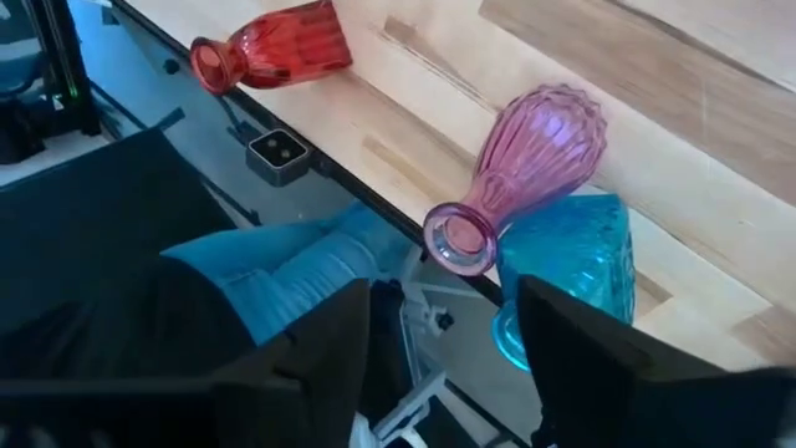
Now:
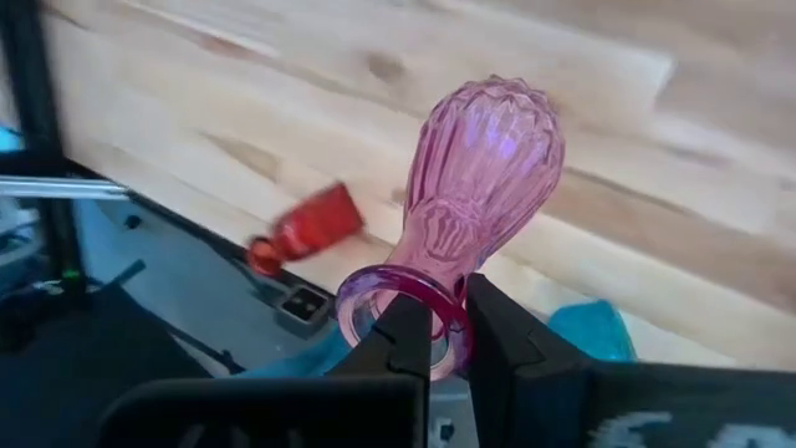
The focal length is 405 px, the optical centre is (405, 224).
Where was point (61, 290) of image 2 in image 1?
[61, 106]
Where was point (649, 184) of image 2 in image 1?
[727, 34]
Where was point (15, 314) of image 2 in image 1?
[19, 121]
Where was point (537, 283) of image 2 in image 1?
hidden
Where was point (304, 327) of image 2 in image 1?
[273, 173]
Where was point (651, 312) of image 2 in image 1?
[671, 219]
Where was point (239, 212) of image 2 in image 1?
[223, 33]
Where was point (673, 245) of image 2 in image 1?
[731, 132]
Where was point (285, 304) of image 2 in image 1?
[255, 143]
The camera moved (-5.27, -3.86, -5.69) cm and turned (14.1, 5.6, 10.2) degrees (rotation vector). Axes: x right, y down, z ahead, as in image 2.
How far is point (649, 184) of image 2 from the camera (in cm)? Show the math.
Same point in image 1: (727, 34)
Lens distortion: small
Without the rotation = (727, 34) rotated by (-14.1, -5.6, -10.2) degrees = (619, 111)
Parallax in y = 111 - 184 = -73 px
Pixels from centre = 111 - 224 = -113 px
Depth = (focal length * move down - pixels from centre * move ahead) / parallax = (405 * (-3.86) - (-113) * (-5.69)) / (-73) = (-1563.3 - 642.97) / (-73) = -2206.27 / (-73) = 30.2 cm
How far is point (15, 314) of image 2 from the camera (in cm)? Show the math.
Same point in image 1: (19, 121)
Lens distortion: small
Without the rotation = (19, 121) rotated by (-14.1, -5.6, -10.2) degrees = (-64, 297)
Parallax in x = -64 - 15 = -79 px
Pixels from centre = -64 - 405 = -469 px
Depth = (focal length * move right - pixels from centre * move ahead) / parallax = (405 * (-5.27) - (-469) * (-5.69)) / (-79) = (-2134.35 - 2668.61) / (-79) = -4802.96 / (-79) = 60.8 cm
